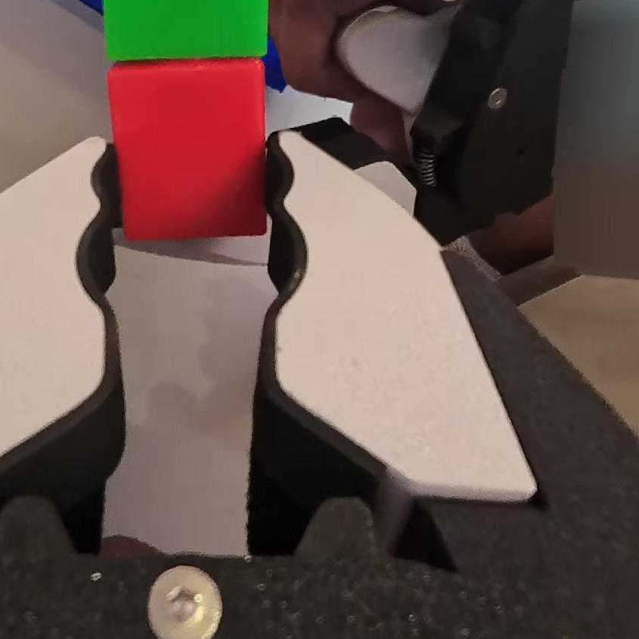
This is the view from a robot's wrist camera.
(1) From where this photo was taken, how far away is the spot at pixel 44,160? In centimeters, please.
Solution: approximately 28 cm
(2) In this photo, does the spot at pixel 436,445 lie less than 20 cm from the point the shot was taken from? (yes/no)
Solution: yes
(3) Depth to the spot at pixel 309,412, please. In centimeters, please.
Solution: approximately 7 cm
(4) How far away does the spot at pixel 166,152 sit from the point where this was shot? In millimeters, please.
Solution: approximately 116 mm
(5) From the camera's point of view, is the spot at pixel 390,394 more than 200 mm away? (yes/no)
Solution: no
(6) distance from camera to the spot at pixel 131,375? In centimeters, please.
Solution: approximately 24 cm
